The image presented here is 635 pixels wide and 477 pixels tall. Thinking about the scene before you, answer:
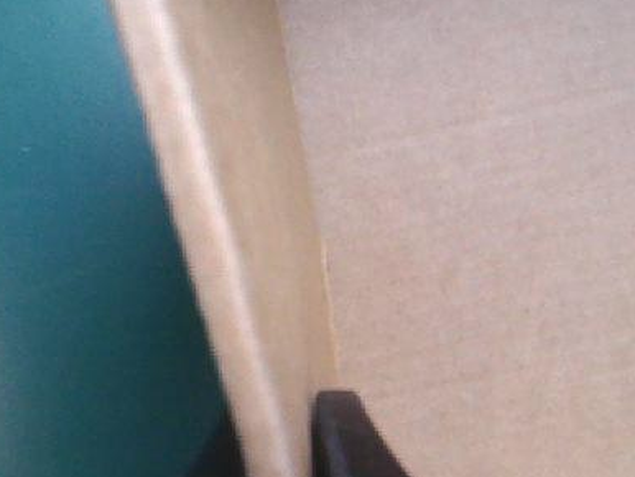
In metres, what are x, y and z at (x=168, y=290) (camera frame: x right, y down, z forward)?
(-0.036, 0.012, 0.193)

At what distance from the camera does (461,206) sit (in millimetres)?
180

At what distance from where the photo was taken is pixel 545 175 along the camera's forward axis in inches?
7.10

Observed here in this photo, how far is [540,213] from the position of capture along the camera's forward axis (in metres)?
0.182

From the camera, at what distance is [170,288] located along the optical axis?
0.193m

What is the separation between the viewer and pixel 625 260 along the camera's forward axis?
18.6 cm

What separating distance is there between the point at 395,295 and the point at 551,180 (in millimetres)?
42

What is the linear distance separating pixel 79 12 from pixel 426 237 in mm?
94

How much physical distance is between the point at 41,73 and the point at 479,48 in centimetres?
9.8

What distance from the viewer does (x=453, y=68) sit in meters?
0.173

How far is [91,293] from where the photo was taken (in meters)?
0.191

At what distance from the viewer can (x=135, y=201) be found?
0.190m

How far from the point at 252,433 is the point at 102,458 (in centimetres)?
12.3

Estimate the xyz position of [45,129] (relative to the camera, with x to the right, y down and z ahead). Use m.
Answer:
(-0.063, -0.025, 0.186)

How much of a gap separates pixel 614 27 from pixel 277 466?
5.14 inches

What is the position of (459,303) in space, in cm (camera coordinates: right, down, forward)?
(3.2, 1.5, 18.4)

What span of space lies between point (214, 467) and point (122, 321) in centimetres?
10.5

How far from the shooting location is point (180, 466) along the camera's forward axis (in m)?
0.198
